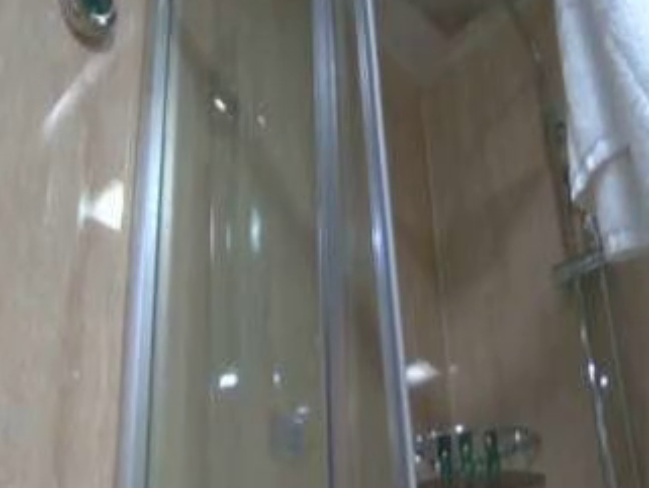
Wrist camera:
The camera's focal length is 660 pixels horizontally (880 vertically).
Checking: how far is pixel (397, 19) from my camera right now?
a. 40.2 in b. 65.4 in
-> b
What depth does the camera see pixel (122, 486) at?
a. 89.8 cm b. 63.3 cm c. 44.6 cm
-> a
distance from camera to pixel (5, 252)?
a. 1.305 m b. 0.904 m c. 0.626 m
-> b
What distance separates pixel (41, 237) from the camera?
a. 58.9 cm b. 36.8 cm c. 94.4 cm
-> c
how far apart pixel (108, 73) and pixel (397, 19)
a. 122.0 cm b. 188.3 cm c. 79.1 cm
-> c
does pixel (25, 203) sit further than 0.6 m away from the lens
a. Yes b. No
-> a
